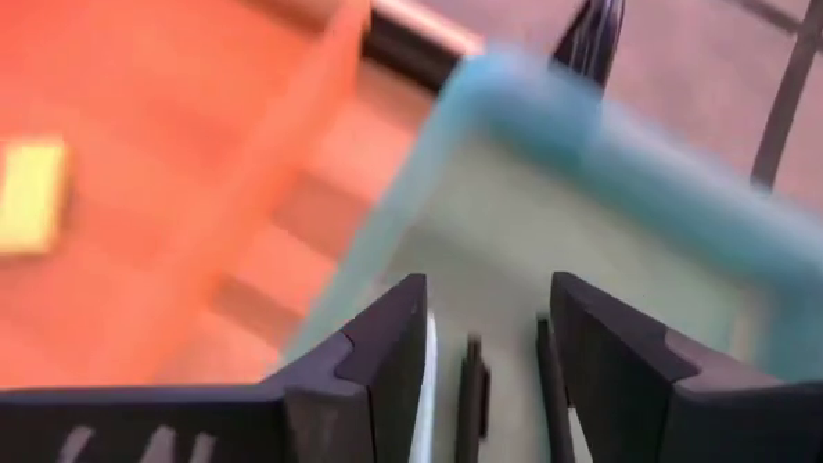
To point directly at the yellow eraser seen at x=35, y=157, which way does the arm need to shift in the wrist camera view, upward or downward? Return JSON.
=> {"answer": "up"}
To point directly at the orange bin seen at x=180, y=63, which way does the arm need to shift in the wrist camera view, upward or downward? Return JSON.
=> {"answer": "up"}
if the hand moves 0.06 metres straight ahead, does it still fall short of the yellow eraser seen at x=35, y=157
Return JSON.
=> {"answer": true}
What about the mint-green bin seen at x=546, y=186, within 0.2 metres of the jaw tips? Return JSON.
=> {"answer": true}
